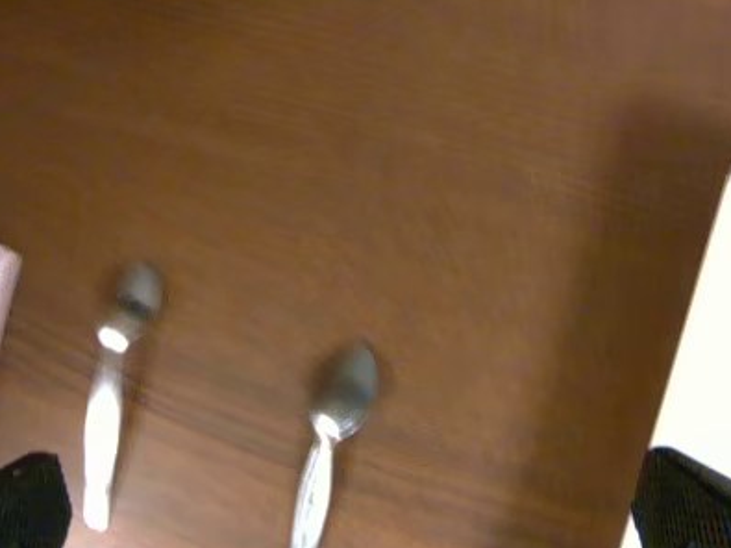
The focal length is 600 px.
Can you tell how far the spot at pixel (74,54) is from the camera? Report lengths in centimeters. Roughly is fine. 32 centimeters
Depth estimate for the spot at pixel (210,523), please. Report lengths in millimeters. 297 millimeters
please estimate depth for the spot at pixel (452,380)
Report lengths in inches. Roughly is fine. 11 inches
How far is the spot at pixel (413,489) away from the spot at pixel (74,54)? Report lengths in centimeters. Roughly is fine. 29 centimeters
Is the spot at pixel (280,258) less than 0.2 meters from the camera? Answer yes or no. no
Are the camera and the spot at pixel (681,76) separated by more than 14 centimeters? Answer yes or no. yes
